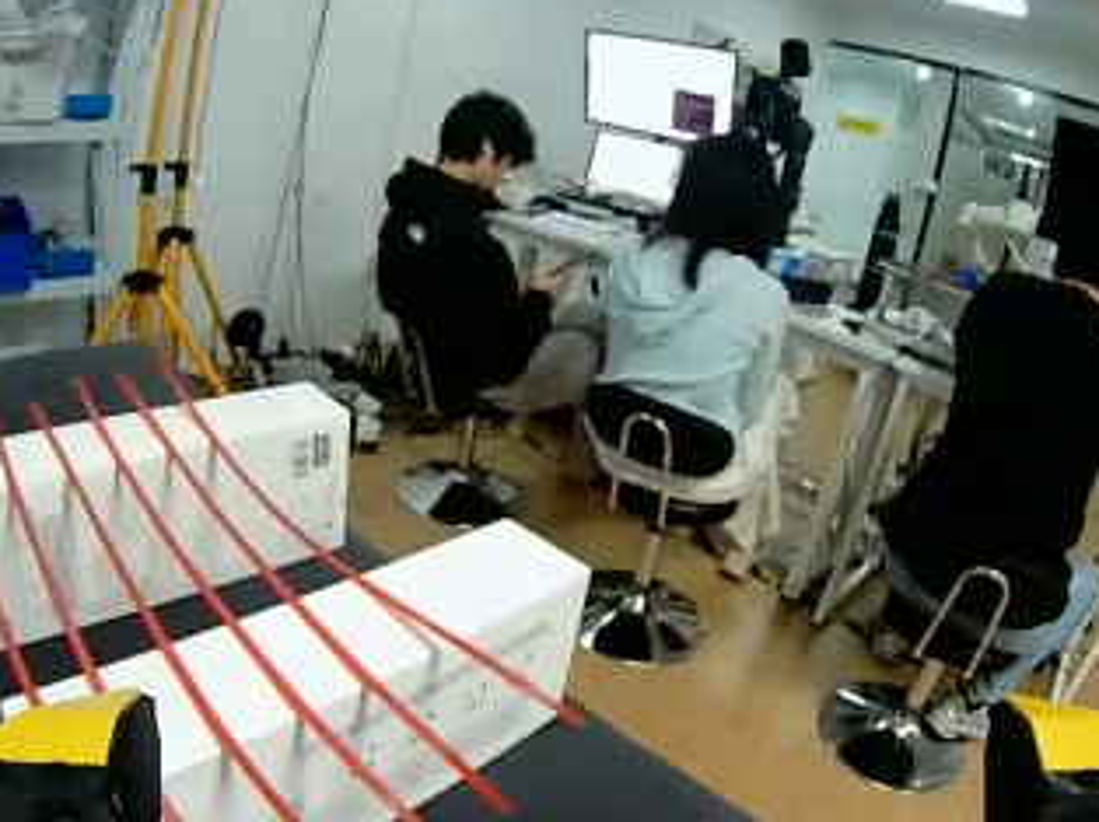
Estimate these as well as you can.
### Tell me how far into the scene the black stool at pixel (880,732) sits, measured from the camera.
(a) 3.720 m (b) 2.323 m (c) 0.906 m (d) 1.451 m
(d) 1.451 m

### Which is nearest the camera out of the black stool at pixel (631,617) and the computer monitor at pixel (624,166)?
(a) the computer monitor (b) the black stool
(b) the black stool

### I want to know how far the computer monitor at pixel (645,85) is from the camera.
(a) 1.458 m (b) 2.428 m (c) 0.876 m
(b) 2.428 m

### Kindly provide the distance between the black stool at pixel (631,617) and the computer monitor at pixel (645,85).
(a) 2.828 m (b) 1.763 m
(b) 1.763 m

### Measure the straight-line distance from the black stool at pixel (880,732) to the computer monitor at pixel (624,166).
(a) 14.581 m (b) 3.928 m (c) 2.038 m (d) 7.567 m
(c) 2.038 m

